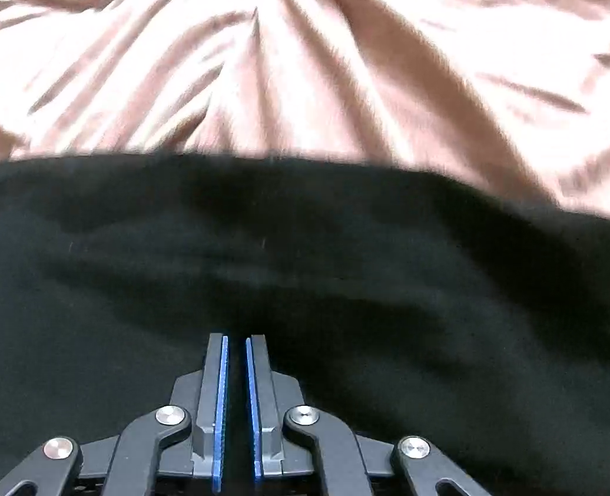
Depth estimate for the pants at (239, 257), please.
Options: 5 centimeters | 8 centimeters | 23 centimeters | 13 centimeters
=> 13 centimeters
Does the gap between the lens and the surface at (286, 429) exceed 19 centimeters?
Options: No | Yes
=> No
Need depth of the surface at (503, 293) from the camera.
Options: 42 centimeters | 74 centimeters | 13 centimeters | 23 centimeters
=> 13 centimeters
